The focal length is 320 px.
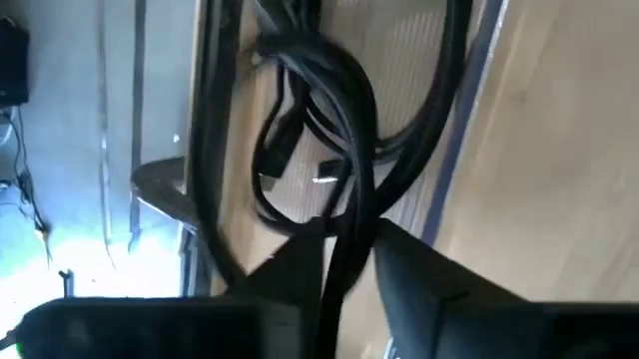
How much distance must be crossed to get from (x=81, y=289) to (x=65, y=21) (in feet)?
5.803

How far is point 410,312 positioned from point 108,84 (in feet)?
6.615

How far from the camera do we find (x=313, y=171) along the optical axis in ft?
0.720

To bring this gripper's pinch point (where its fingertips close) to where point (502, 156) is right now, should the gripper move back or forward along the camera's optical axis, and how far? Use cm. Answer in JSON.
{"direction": "forward", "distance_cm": 6.1}

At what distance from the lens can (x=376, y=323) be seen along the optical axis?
0.743 feet

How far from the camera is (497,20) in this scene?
159 millimetres

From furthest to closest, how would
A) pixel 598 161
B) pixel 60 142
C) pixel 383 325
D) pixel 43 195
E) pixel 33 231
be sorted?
pixel 33 231
pixel 43 195
pixel 60 142
pixel 383 325
pixel 598 161

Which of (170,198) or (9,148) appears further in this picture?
(9,148)

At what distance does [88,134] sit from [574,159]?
223.9cm

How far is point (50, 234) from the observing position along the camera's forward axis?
7.587 feet

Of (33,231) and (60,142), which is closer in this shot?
(60,142)

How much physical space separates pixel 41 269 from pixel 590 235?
337.4 cm

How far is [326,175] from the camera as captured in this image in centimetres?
21.4

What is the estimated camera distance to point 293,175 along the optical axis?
0.228 metres

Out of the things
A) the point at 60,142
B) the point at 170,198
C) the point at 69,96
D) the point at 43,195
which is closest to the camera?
the point at 170,198

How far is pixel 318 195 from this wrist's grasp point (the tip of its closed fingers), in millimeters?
114

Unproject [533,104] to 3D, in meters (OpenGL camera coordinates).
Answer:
(0.106, 0.039, -0.160)

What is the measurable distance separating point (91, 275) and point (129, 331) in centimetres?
272.3

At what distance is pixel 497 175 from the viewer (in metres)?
0.174

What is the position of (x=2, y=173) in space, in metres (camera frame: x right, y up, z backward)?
(-2.412, 0.071, -2.418)

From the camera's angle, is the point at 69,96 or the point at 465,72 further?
the point at 69,96

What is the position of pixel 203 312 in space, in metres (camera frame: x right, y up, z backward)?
(-0.013, -0.014, -0.035)

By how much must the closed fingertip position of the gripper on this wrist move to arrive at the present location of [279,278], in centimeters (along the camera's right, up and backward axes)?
(-1.9, -0.1, 4.4)

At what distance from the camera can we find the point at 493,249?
182mm

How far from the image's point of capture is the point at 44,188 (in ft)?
7.228

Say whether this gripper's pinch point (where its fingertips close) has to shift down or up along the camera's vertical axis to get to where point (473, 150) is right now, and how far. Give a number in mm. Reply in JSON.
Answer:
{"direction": "up", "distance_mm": 37}

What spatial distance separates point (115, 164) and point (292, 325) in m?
2.075
